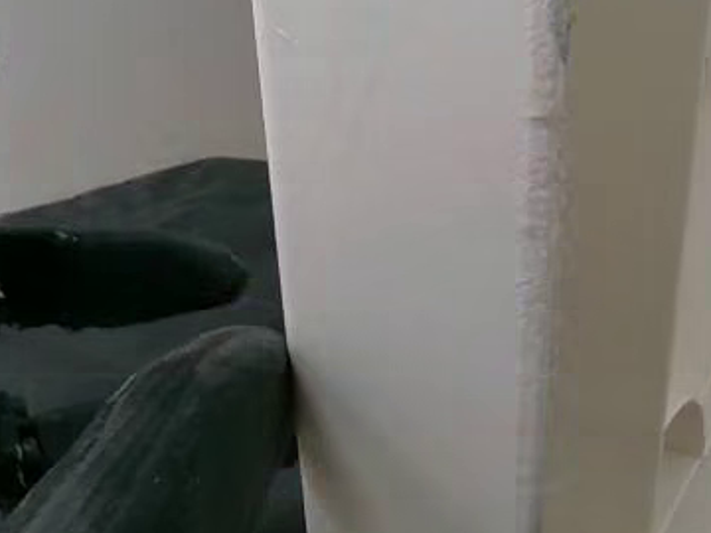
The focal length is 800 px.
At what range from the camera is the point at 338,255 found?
0.271 ft

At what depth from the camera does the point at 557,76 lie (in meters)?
0.062

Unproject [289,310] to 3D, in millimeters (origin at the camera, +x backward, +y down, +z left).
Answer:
(-90, 5, 7)

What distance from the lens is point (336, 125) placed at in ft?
0.252

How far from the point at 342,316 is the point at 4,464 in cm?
12.1

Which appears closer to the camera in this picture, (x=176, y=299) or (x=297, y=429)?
(x=297, y=429)

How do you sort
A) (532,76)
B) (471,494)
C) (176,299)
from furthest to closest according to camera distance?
1. (176,299)
2. (471,494)
3. (532,76)

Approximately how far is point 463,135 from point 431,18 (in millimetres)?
10

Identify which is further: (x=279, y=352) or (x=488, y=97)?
(x=279, y=352)

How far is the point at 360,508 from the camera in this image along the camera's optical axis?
0.096 meters

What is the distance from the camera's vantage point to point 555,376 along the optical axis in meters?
0.073

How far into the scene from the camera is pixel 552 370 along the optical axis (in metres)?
0.073

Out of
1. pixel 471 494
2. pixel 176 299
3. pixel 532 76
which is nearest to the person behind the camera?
pixel 532 76

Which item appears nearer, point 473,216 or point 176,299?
point 473,216

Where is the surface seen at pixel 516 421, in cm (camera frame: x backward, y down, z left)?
(-7.6, 1.5, -1.5)

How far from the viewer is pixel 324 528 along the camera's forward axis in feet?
0.337

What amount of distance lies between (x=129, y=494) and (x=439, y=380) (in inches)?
1.20

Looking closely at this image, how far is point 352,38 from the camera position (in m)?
0.073

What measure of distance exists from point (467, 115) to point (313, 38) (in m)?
0.018

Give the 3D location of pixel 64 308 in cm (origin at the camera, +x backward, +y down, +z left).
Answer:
(-22.9, 1.2, 7.9)

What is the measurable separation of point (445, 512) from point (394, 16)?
5.2cm

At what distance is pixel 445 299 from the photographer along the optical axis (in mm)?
75
